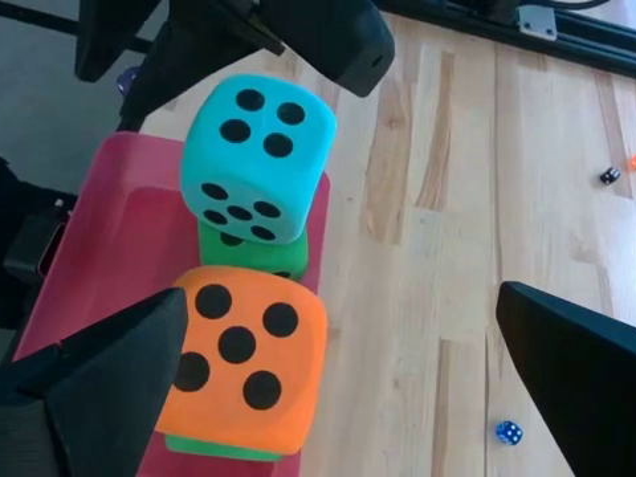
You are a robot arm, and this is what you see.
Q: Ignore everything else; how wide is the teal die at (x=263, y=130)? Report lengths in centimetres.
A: 7.6 centimetres
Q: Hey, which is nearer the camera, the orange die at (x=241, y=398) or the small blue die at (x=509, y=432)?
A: The orange die
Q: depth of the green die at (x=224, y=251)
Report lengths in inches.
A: 11.8 inches
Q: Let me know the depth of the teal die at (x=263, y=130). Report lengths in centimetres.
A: 24.8 centimetres
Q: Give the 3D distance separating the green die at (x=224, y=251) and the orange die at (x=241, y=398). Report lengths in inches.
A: 5.2 inches
